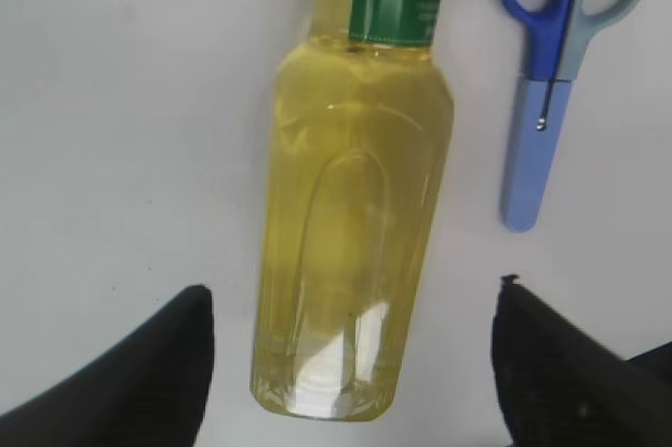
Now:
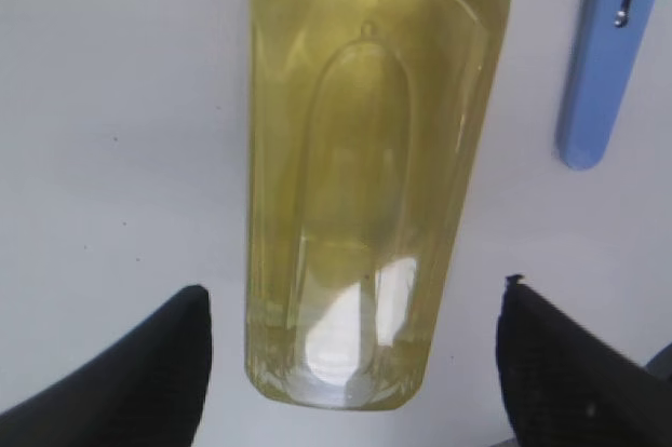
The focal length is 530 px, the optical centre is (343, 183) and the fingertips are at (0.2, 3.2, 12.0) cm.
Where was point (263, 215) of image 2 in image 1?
[273, 267]
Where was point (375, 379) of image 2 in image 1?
[354, 396]
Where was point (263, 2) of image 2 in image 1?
[284, 117]
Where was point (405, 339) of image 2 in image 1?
[379, 365]
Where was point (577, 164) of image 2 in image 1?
[516, 228]
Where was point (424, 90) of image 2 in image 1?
[393, 179]
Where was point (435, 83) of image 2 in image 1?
[401, 174]
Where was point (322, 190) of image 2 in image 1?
[318, 250]
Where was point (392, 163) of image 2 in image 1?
[370, 232]
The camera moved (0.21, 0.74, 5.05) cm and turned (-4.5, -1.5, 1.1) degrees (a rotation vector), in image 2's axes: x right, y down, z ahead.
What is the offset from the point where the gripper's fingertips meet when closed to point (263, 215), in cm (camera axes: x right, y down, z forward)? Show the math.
In image 1: (273, 267)
Lens distortion: small
Without the rotation = (273, 267) rotated by (4.5, 1.5, -1.1) degrees = (289, 226)
Disparity in x = 289 − 263 = 26 px
Pixels from centre = 289 − 343 = -54 px
Depth = (focal length × move right − pixels from centre × move ahead) ÷ disparity = (530 × 0.21 − (-54) × 5.05) ÷ 26 = (111.3 − (-272.7)) ÷ 26 = 384 ÷ 26 = 14.8 cm
Right of the camera = (x − centre x) × depth ÷ focal length = (263 − 343) × 14.8 ÷ 530 = -2.2 cm
Down from the camera = (y − centre y) × depth ÷ focal length = (215 − 183) × 14.8 ÷ 530 = 0.9 cm
Offset = (right, down, depth) − fingertips = (-2.2, 0.9, 14.8) − (0.2, 3.2, 12.0) = (-2.4, -2.3, 2.8) cm
Between the fingers? no
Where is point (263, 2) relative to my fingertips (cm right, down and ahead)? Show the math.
In image 1: (284, 117)
Lens distortion: small
Without the rotation = (284, 117) rotated by (4.5, 1.5, -1.1) degrees = (296, 75)
Disparity in y = 75 − 2 = 73 px
Pixels from centre = 75 − 183 = -108 px
Depth = (focal length × move down − pixels from centre × move ahead) ÷ disparity = (530 × 0.74 − (-108) × 5.05) ÷ 73 = (392.2 − (-545.4)) ÷ 73 = 937.6 ÷ 73 = 12.8 cm
Right of the camera = (x − centre x) × depth ÷ focal length = (263 − 343) × 12.8 ÷ 530 = -1.9 cm
Down from the camera = (y − centre y) × depth ÷ focal length = (2 − 183) × 12.8 ÷ 530 = -4.4 cm
Offset = (right, down, depth) − fingertips = (-1.9, -4.4, 12.8) − (0.2, 3.2, 12.0) = (-2.1, -7.6, 0.8) cm
Between the fingers? no
